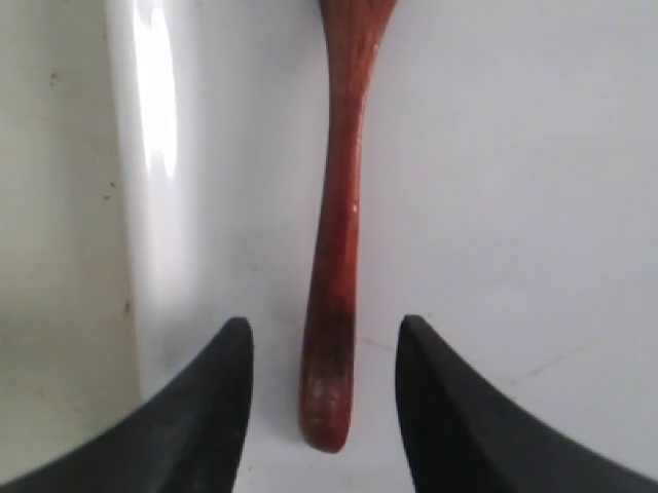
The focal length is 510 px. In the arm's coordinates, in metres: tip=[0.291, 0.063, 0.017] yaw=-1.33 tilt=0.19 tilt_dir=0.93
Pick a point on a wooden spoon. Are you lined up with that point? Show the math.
Wooden spoon: pixel (355, 23)
Going straight down, the gripper lands at: (332, 328)
Error right in the image ≈ 0.004 m
Error up in the image ≈ 0.077 m
Image right, in the arm's axes = (cos(yaw), sin(yaw)) = (cos(-1.33), sin(-1.33)) = (0.238, -0.971)
Image up, in the arm's axes = (-sin(yaw), cos(yaw)) = (0.971, 0.238)
Move = error right × image right + error up × image up = 0.004 × (0.238, -0.971) + 0.077 × (0.971, 0.238) = (0.076, 0.014) m
Target = tip + move = (0.291, 0.063) + (0.076, 0.014) = (0.367, 0.077) m
Distance to move = √(0.076² + 0.014²) = 0.077 m
Lined up (within 0.02 m)? 0.077 ≥ 0.02, so no
